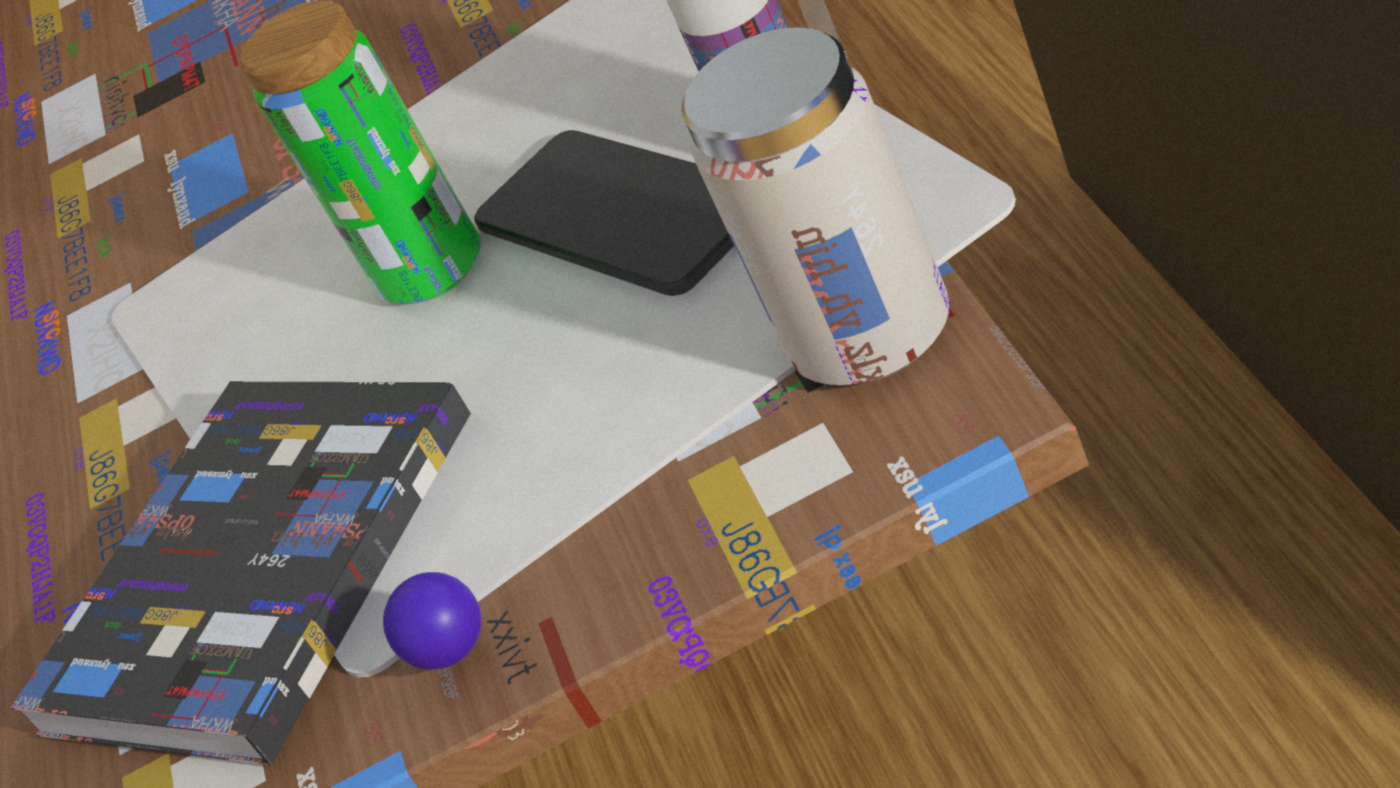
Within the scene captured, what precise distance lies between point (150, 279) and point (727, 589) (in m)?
0.487

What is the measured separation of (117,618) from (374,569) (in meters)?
0.120

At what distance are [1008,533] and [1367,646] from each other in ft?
1.076

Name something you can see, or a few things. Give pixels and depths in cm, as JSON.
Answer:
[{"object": "ball", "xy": [432, 620], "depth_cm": 83.0}, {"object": "book", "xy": [245, 569], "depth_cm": 91.6}]

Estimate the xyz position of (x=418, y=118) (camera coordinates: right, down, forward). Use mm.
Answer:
(-160, -157, 1183)

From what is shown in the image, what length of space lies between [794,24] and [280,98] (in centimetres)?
157.6

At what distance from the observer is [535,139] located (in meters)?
1.121

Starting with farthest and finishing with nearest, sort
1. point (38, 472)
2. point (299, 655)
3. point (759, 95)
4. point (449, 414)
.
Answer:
point (38, 472) > point (449, 414) > point (299, 655) > point (759, 95)

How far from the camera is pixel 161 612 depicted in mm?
916

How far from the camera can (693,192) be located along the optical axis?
1.018 m

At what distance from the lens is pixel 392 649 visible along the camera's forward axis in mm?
843

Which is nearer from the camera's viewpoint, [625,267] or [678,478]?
[678,478]

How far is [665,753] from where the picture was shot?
1748mm

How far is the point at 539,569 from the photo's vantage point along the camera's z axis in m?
0.882

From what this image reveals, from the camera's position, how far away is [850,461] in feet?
2.821

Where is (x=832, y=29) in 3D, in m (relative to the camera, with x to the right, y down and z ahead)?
(0.154, -0.423, 2.414)

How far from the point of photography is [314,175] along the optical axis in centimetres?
99.6

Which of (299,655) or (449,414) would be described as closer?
(299,655)
